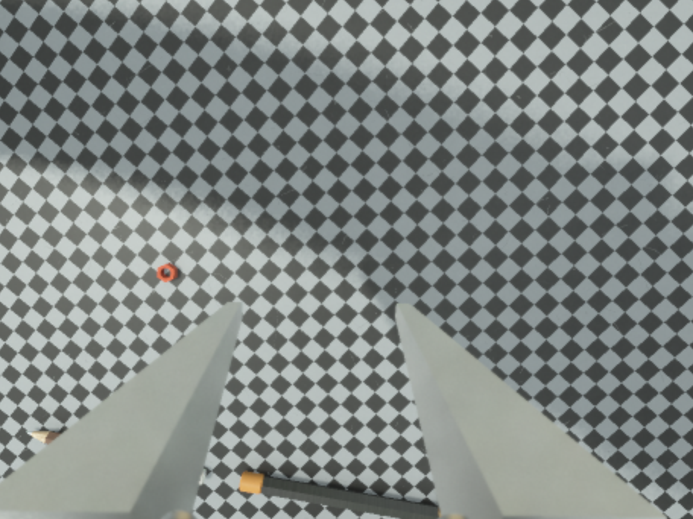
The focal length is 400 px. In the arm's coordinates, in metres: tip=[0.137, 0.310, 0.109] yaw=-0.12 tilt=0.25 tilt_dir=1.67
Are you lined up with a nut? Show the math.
Nut: at (172, 272)
Going straight down, the gripper lands at: (328, 262)
Offset right in the image ≈ -0.089 m
Offset up in the image ≈ -0.007 m
Image right, in the arm's axes = (cos(yaw), sin(yaw)) = (cos(-0.12), sin(-0.12)) = (0.993, -0.120)
Image up, in the arm's axes = (-sin(yaw), cos(yaw)) = (0.120, 0.993)
Move = offset right × image right + offset up × image up = -0.089 × (0.993, -0.120) + (-0.007) × (0.120, 0.993) = (-0.089, 0.004) m
New position = tip + move = (0.137, 0.310) + (-0.089, 0.004) = (0.048, 0.314) m
Distance to move = √((-0.089)² + 0.004²) = 0.089 m
Lined up (within 0.02 m)? 0.089 ≥ 0.02, so no
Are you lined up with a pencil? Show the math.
Pencil: at (339, 498)
Going straight down, the gripper lands at: (328, 262)
Offset right in the image ≈ 0.009 m
Offset up in the image ≈ -0.143 m
Image right, in the arm's axes = (cos(yaw), sin(yaw)) = (cos(-0.12), sin(-0.12)) = (0.993, -0.120)
Image up, in the arm's axes = (-sin(yaw), cos(yaw)) = (0.120, 0.993)
Move = offset right × image right + offset up × image up = 0.009 × (0.993, -0.120) + (-0.143) × (0.120, 0.993) = (-0.008, -0.143) m
New position = tip + move = (0.137, 0.310) + (-0.008, -0.143) = (0.129, 0.167) m
Distance to move = √((-0.008)² + (-0.143)²) = 0.143 m
Lined up (within 0.02 m)? 0.143 ≥ 0.02, so no
